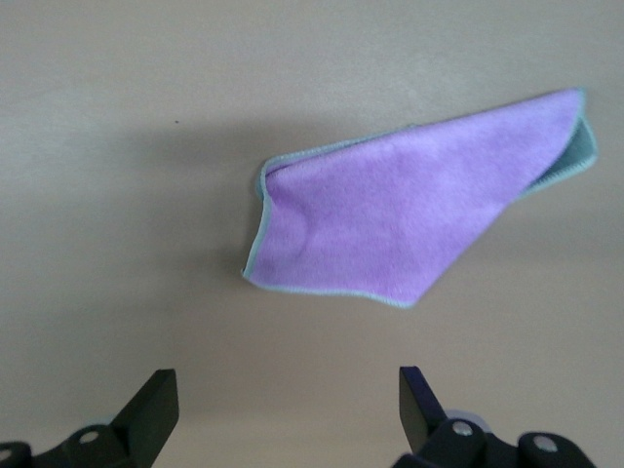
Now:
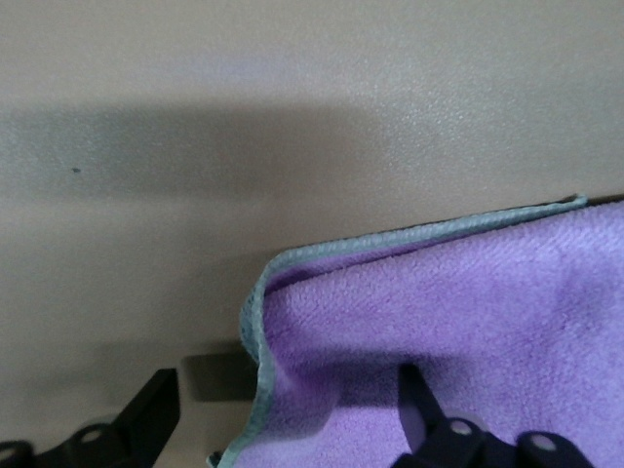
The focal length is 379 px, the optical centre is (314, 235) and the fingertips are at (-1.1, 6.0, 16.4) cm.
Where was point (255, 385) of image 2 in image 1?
[262, 212]
